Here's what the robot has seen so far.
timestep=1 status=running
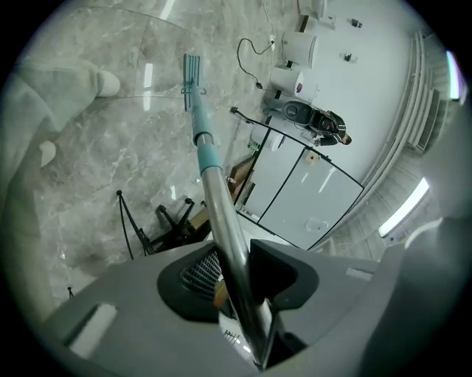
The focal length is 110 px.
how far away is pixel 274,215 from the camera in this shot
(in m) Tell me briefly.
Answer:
1.48 m, roughly.
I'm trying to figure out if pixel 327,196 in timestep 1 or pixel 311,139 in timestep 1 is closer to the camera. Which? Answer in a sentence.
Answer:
Pixel 327,196 in timestep 1 is the nearer one.
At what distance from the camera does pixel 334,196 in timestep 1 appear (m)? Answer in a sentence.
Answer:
That's 1.07 m.
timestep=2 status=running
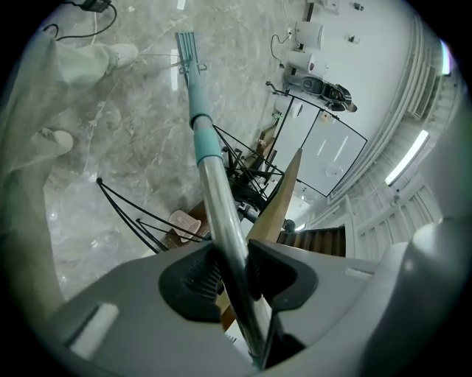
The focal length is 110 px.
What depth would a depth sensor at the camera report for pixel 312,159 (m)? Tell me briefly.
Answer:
Around 1.63 m.
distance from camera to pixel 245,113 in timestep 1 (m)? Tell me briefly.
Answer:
About 1.29 m from the camera.
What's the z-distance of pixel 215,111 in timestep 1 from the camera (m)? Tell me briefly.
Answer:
Maybe 0.84 m.
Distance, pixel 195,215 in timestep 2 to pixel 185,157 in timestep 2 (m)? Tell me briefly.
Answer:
About 0.78 m apart.
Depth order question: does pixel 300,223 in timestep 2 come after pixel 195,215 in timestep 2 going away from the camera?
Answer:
yep
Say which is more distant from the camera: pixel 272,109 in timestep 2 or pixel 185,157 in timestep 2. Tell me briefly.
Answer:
Pixel 272,109 in timestep 2.
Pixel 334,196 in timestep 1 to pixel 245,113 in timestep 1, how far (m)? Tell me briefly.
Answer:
1.52 m
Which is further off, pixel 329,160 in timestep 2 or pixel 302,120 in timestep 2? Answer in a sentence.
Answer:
Pixel 302,120 in timestep 2 is further away.
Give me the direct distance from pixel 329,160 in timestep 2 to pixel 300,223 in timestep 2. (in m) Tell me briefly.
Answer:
Best guess: 3.47 m.
